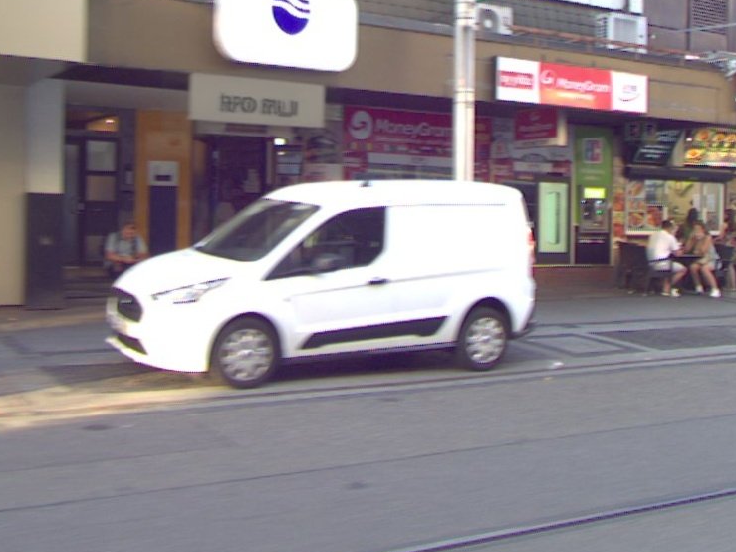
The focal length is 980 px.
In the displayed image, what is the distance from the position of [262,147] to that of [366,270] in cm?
967

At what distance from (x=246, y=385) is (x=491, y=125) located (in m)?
9.63

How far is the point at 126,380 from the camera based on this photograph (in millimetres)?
8509

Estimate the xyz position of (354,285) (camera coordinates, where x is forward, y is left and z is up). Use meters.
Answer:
(9.25, 0.14, -0.09)

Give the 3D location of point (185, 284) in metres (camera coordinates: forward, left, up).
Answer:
(8.52, 1.60, -0.07)

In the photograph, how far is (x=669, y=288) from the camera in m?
17.6

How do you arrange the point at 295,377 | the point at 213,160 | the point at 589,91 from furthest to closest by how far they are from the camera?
the point at 213,160 → the point at 589,91 → the point at 295,377

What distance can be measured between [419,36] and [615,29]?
5.88 meters

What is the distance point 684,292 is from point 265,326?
10.3 m

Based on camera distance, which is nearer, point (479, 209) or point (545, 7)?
point (479, 209)

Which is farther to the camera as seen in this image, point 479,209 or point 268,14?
point 268,14

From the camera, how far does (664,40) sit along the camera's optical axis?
1928 centimetres

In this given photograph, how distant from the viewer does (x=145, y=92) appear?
15.2m

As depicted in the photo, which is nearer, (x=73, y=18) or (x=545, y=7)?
(x=73, y=18)

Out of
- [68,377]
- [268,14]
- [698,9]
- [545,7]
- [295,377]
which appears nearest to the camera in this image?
[68,377]

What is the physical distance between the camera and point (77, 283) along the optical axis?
13.2 metres

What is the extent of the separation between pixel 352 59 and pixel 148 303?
516 centimetres

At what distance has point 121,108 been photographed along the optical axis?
16065 millimetres

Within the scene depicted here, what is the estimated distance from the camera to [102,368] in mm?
8794

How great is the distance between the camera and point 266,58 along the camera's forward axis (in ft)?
38.4

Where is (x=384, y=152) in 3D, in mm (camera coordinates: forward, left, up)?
(15811, -253, 1915)

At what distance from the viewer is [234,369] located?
28.6 feet

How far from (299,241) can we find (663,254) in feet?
34.9
